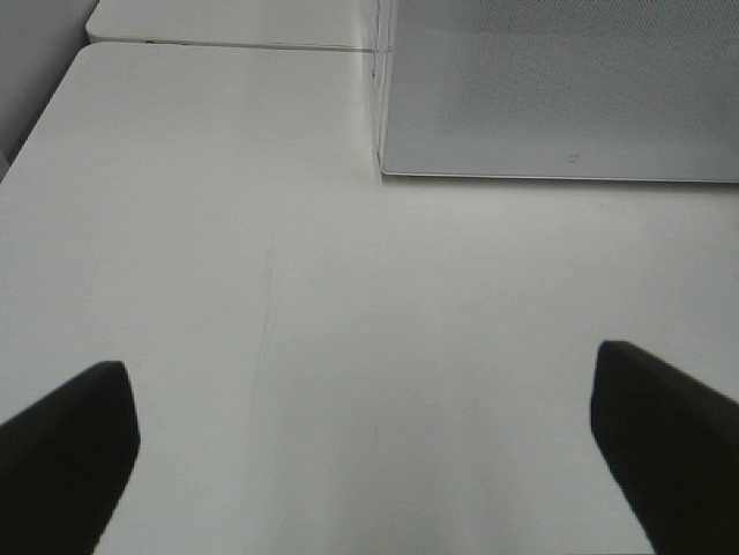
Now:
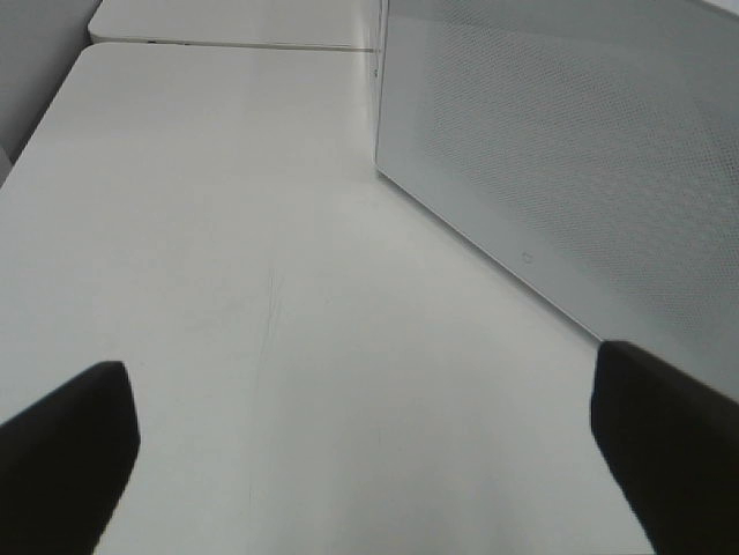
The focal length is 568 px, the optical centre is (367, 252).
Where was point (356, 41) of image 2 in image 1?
[353, 40]
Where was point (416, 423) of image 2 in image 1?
[415, 423]
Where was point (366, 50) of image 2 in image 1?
[364, 50]
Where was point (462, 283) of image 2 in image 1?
[461, 283]
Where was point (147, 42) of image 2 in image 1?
[144, 42]
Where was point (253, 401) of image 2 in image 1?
[253, 402]
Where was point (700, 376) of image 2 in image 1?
[698, 375]
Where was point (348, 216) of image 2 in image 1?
[346, 217]
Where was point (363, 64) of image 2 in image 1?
[360, 64]
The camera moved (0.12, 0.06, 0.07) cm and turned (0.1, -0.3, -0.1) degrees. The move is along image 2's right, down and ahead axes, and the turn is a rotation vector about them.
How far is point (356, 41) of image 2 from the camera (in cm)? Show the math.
In image 1: (353, 40)
Lens distortion: small
Corrected for the turn = (353, 40) rotated by (-0.1, 0.3, 0.1) degrees = (356, 41)
Parallax in x = 356 - 356 = 0 px, too small to triangulate
Depth by eye: about 71.8 cm
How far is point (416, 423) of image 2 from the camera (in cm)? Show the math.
In image 1: (415, 423)
Lens distortion: small
Corrected for the turn = (415, 423) rotated by (-0.1, 0.3, 0.1) degrees = (418, 424)
Parallax in x = 418 - 416 = 2 px, too small to triangulate
Depth by eye: about 37.8 cm
